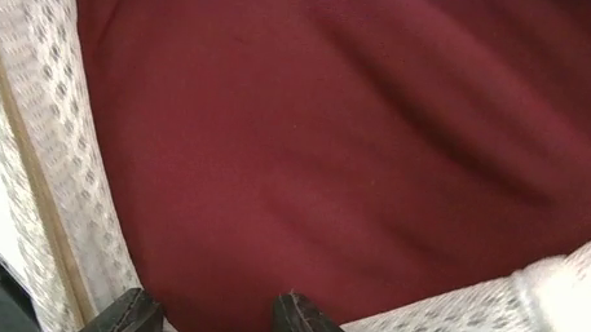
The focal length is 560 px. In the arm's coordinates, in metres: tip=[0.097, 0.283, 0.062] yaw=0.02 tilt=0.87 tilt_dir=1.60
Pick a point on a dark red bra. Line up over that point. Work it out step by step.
Dark red bra: pixel (405, 118)
Where the gripper would land: (213, 301)
Gap right in the image ≈ 0.051 m
Gap up in the image ≈ 0.049 m
Image right, in the arm's axes = (cos(yaw), sin(yaw)) = (cos(0.02), sin(0.02)) = (1.000, 0.020)
Image up, in the arm's axes = (-sin(yaw), cos(yaw)) = (-0.020, 1.000)
Move = gap right × image right + gap up × image up = 0.051 × (1.000, 0.020) + 0.049 × (-0.020, 1.000) = (0.050, 0.050) m
New position = tip + move = (0.097, 0.283) + (0.050, 0.050) = (0.147, 0.333) m
Distance to move = √(0.050² + 0.050²) = 0.071 m
Already lined up (within 0.02 m)? 0.071 ≥ 0.02, so no
